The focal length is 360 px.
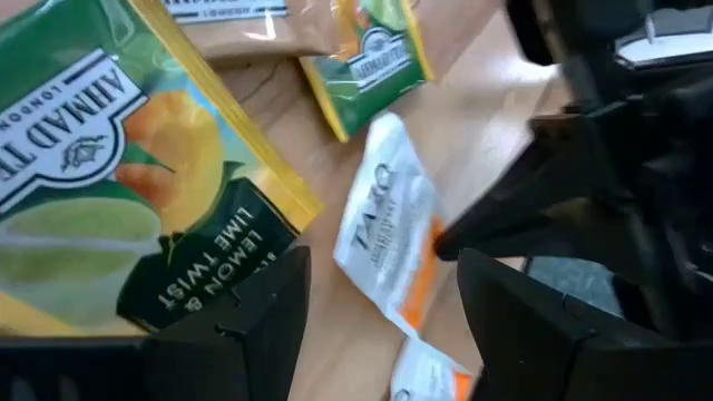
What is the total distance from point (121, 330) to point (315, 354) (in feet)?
0.22

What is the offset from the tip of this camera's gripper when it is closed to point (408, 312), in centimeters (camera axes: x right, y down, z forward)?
(1.2, 3.0, 5.4)

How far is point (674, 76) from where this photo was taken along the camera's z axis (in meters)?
0.13

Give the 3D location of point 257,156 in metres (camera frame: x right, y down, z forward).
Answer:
(-0.027, -0.013, 0.098)

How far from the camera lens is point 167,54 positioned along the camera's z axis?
0.08 meters

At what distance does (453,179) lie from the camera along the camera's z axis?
0.20 meters

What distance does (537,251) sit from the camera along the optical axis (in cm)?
15.7

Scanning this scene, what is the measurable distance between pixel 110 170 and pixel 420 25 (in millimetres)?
136

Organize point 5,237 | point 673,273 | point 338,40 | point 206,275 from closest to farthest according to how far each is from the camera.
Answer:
point 5,237 < point 206,275 < point 338,40 < point 673,273

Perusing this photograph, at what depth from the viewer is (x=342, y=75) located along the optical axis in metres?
0.12

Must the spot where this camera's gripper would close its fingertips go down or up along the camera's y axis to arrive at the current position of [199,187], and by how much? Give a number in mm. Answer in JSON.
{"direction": "up", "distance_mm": 23}

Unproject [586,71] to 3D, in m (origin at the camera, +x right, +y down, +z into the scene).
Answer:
(0.089, -0.052, 0.140)

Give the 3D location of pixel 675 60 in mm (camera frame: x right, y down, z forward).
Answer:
(114, -52, 129)

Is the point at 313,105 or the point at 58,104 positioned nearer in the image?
the point at 58,104

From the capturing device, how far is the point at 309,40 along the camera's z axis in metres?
0.10

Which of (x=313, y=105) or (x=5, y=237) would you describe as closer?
(x=5, y=237)

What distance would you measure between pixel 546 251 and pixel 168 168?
0.486 feet

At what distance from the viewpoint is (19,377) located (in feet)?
0.11

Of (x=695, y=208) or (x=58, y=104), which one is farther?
(x=695, y=208)

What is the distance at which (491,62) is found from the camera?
0.714ft

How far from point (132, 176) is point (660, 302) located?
19.0 centimetres

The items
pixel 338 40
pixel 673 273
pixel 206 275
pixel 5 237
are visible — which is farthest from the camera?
pixel 673 273

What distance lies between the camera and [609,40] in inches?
4.90

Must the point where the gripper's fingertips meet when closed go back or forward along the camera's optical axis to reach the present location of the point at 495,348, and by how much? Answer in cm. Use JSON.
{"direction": "back", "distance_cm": 2.5}

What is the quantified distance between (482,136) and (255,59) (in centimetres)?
15.8

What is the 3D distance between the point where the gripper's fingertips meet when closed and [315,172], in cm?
4.0

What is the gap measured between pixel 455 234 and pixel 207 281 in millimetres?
114
